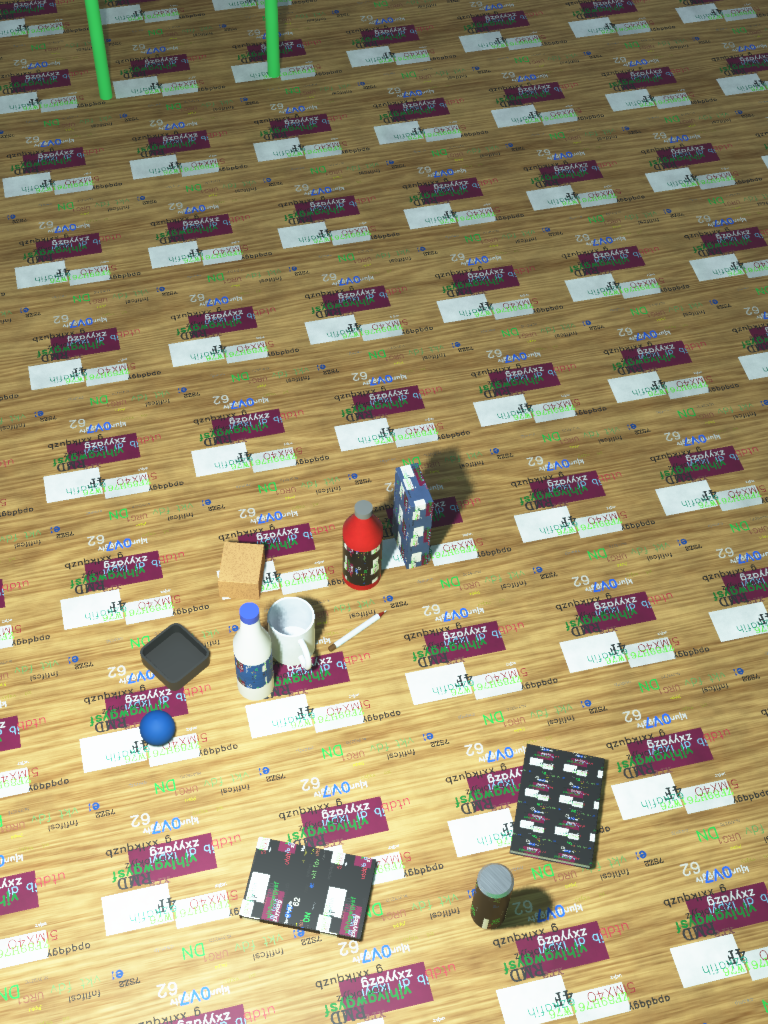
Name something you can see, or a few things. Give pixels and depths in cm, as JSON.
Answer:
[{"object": "bottle", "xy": [253, 655], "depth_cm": 228.1}, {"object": "tray", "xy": [175, 656], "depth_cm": 243.7}]

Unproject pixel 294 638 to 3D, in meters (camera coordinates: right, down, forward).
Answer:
(-0.144, 0.204, 2.366)

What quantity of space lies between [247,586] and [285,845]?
45.8 centimetres

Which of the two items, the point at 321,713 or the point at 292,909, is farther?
the point at 321,713

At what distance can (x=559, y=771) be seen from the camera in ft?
7.619

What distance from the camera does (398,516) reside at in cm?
251.6

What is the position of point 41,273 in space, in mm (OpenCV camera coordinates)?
(-688, -479, 2942)

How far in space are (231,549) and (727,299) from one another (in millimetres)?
1162

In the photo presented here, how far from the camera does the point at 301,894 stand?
7.200ft

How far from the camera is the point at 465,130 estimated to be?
10.597 feet

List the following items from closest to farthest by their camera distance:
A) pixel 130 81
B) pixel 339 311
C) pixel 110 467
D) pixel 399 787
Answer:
pixel 399 787 < pixel 110 467 < pixel 339 311 < pixel 130 81

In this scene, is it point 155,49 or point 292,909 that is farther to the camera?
point 155,49

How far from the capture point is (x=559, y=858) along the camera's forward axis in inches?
88.11

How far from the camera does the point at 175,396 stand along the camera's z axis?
276.6 centimetres

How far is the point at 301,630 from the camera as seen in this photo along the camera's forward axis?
2.471m

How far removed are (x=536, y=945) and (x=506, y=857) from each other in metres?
0.142

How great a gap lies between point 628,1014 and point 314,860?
0.511 meters

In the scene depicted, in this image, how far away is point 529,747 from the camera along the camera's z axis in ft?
7.695
